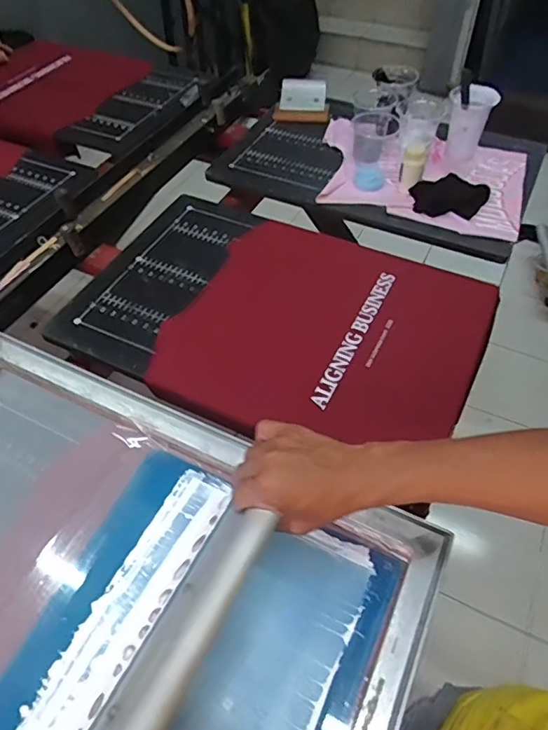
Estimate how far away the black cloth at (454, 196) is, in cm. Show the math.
Endpoints: (408, 192), (489, 197)
Real size ≈ 15.3 cm
Apparent size = √((489 - 408)² + (197 - 192)²) = 81 px
Focal length ≈ 530 px
Depth = focal length × real size / apparent size = 530 × 15.3 / 81 = 100.1 cm
